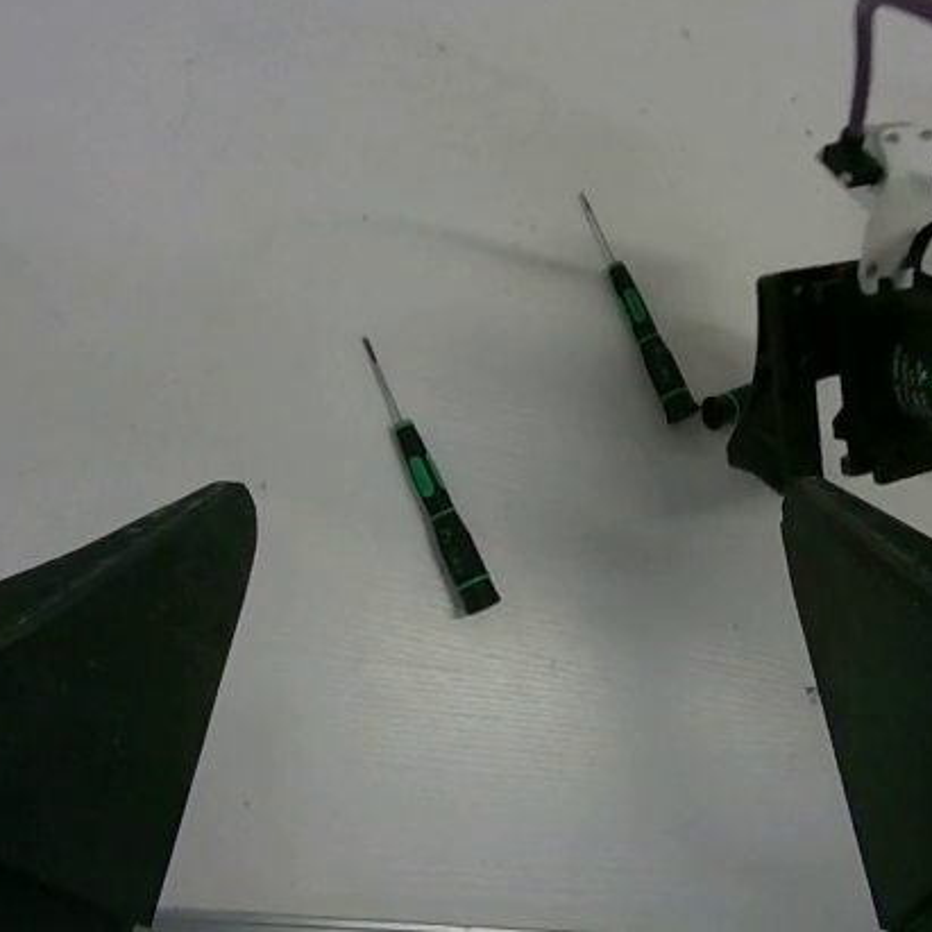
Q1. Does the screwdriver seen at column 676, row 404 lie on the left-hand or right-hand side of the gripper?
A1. right

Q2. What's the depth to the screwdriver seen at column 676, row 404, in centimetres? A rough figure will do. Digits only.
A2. 47

